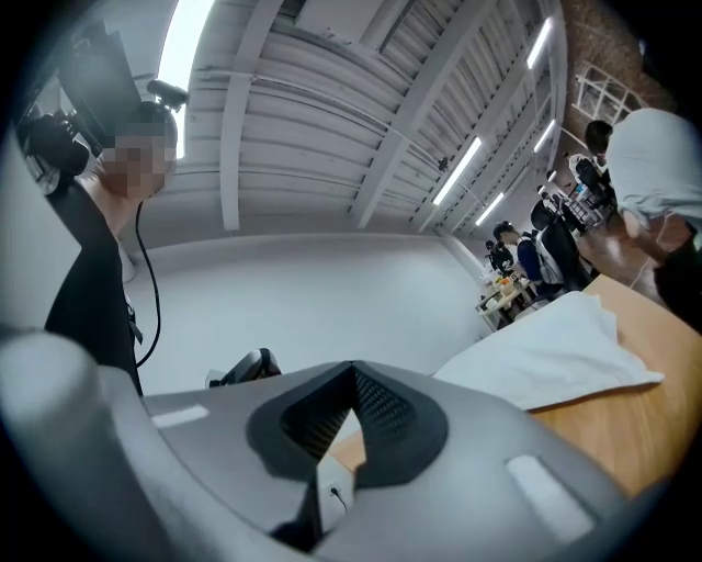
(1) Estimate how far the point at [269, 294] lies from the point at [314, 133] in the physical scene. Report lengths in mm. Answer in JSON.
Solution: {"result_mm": 1674}
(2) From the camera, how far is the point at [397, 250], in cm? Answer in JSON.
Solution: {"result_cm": 275.8}
